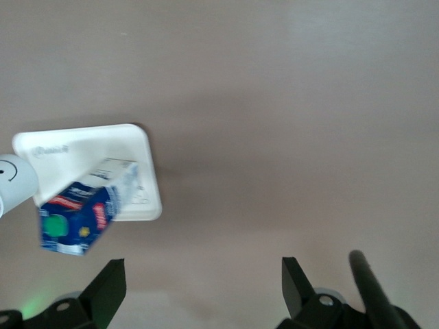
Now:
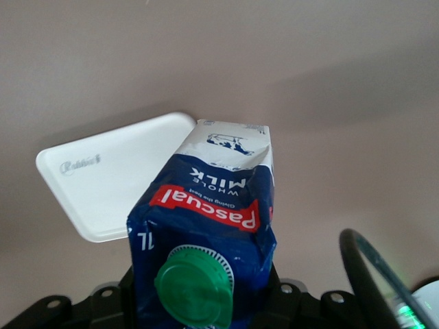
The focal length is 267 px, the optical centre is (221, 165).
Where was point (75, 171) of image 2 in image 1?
[44, 155]
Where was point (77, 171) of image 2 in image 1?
[45, 156]
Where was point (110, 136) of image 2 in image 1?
[78, 132]
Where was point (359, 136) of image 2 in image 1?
[280, 171]
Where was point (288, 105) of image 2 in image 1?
[223, 134]
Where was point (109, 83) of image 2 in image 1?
[84, 90]
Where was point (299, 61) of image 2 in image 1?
[234, 101]
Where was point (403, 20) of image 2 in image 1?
[316, 85]
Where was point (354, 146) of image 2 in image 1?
[276, 179]
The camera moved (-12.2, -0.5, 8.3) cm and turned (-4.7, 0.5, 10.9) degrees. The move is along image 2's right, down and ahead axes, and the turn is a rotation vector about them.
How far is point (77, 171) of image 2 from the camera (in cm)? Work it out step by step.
In image 1: (45, 156)
Lens distortion: small
Without the rotation = (45, 156) rotated by (4.7, -0.5, -10.9) degrees = (41, 168)
Disparity in x = 41 - 77 = -36 px
Pixels from centre = 41 - 221 = -180 px
Depth = (focal length * move right - pixels from centre * move ahead) / disparity = (267 * (-12.2) - (-180) * 8.3) / (-36) = (-3257.4 - (-1494)) / (-36) = -1763.4 / (-36) = 49.0 cm
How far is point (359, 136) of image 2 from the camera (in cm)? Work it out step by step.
In image 1: (280, 171)
Lens distortion: small
Without the rotation = (280, 171) rotated by (4.7, -0.5, -10.9) degrees = (276, 138)
Disparity in x = 276 - 359 = -83 px
Pixels from centre = 276 - 221 = 55 px
Depth = (focal length * move right - pixels from centre * move ahead) / disparity = (267 * (-12.2) - 55 * 8.3) / (-83) = (-3257.4 - 456.5) / (-83) = -3713.9 / (-83) = 44.7 cm
